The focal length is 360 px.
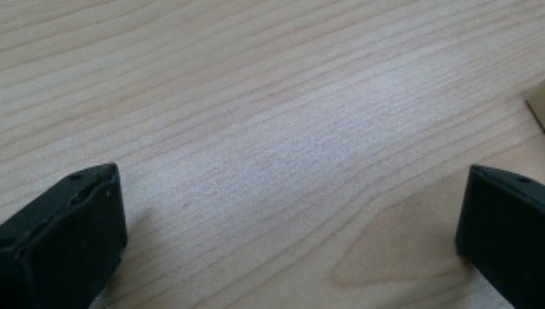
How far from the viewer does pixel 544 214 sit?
2.64 inches

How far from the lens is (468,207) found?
86mm

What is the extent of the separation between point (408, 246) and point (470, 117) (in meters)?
0.050

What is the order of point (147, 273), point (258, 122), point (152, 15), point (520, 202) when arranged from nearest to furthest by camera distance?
point (520, 202) < point (147, 273) < point (258, 122) < point (152, 15)

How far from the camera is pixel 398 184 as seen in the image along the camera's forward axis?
10.8cm

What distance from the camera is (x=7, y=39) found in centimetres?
12.8

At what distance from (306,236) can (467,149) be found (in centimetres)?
5.8

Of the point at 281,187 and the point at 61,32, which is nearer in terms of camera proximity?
the point at 281,187

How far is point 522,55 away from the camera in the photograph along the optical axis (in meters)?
0.133

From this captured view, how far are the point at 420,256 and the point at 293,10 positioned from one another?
0.319 feet

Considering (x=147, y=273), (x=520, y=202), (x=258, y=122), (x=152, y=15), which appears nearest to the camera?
(x=520, y=202)

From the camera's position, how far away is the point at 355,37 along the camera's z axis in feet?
0.441

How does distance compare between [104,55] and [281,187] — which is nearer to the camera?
[281,187]

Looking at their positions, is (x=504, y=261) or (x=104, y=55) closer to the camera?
(x=504, y=261)

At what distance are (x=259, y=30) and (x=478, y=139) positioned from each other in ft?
0.270

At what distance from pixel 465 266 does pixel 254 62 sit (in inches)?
3.51

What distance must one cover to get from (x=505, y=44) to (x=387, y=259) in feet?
0.312

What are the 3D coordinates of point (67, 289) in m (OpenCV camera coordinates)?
(-0.038, 0.025, 0.064)

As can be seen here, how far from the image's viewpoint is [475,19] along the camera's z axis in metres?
0.141

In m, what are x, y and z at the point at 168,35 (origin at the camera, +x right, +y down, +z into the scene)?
(-0.039, -0.044, 0.132)

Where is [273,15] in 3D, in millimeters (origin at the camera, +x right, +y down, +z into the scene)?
(0, -53, 138)

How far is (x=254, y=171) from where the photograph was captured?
10.8 cm

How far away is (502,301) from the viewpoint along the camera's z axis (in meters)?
0.094
